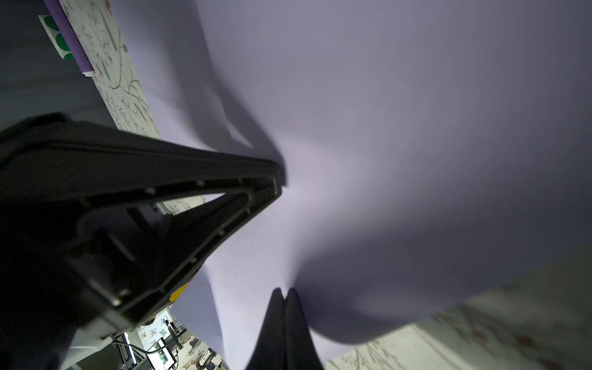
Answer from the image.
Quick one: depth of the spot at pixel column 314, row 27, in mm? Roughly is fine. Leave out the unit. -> 49
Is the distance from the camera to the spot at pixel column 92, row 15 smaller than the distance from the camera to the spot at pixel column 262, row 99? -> No
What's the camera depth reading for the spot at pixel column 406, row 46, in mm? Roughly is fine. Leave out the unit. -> 41
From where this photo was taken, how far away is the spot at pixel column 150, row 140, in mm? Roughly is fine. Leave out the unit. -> 67
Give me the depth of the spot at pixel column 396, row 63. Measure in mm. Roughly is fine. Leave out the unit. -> 43
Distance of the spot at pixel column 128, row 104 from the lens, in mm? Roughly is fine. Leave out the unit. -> 262
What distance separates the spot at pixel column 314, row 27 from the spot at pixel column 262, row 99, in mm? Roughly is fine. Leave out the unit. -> 29
